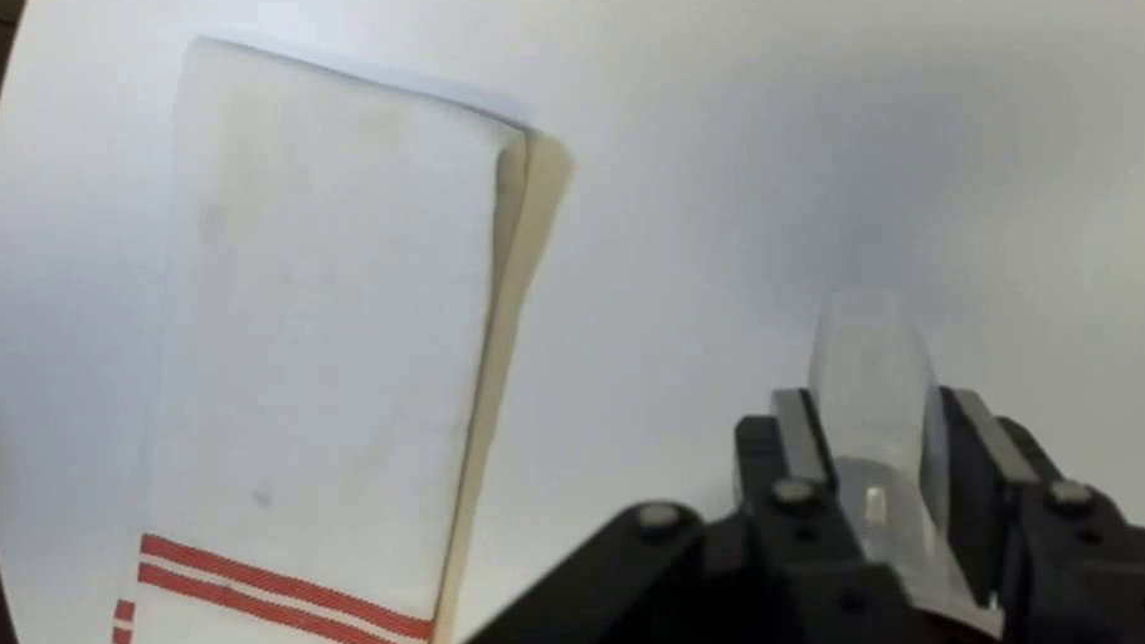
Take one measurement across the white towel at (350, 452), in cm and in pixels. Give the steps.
True size ≈ 13.9 cm
Edge pixels: (156, 413), (458, 474)
Size in the image = √((458 - 156)² + (474 - 413)²) = 308 px
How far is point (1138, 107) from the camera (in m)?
0.331
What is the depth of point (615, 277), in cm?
36.9
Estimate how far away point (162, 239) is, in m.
0.395
